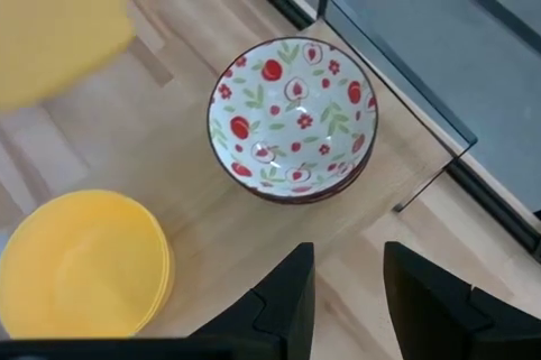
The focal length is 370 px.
forward reach from the gripper tips to the plain yellow bowl @ (x=83, y=278)	0.152 m
distance camera to the patterned mini bowl @ (x=293, y=101)	0.300 m
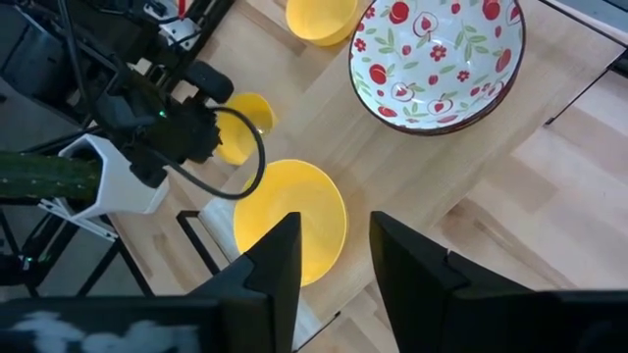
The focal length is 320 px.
forward reach from the gripper tips to the plain yellow bowl @ (x=297, y=189)	0.209 m
distance camera to the patterned mini bowl @ (x=437, y=53)	0.269 m
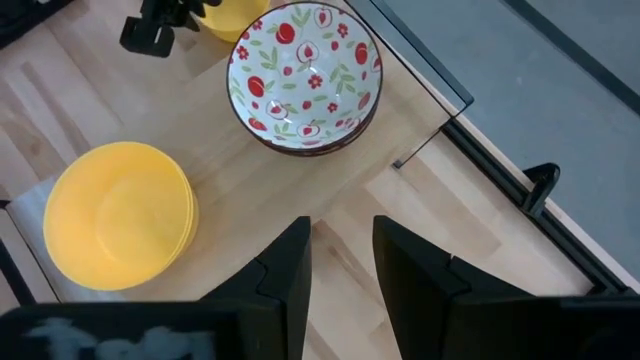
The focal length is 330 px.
forward reach from the gripper tips to the plain yellow bowl @ (x=121, y=214)	0.168 m
distance camera to the patterned mini bowl @ (x=305, y=69)	0.293 m
